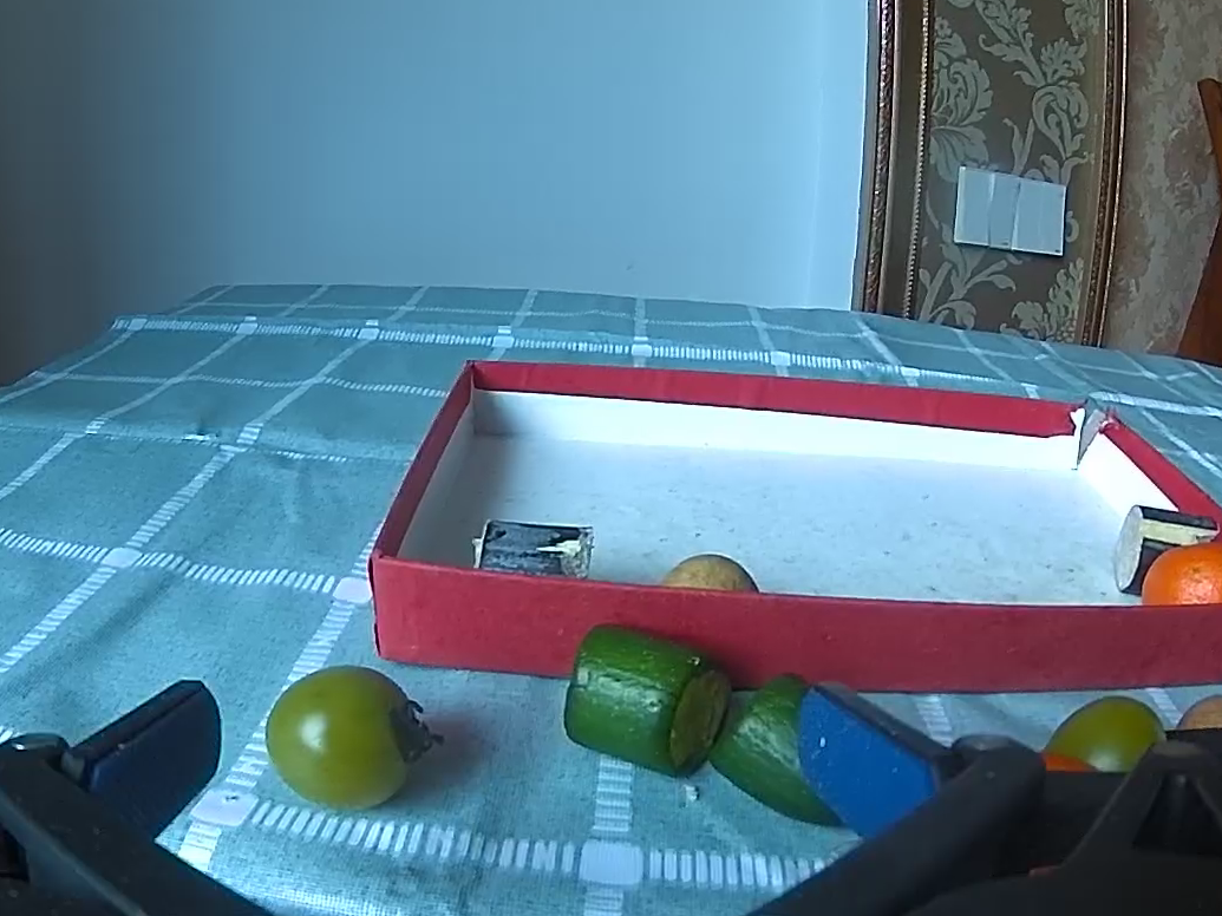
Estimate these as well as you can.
Question: Does the width of the green tomato seen at column 348, row 731 exceed 2 centimetres?
Answer: yes

Question: Calculate the distance from the shallow red box seen at column 939, row 502 to the green tomato seen at column 348, row 731. Give it in centimetres.
Answer: 27.8 centimetres

Question: What depth does the camera see the green tomato seen at column 348, row 731 at in centimetres?
Answer: 18.1 centimetres

Question: How far away from the viewer does the orange fruit seen at column 1208, row 571 sit in centimetres?
Answer: 22.1 centimetres

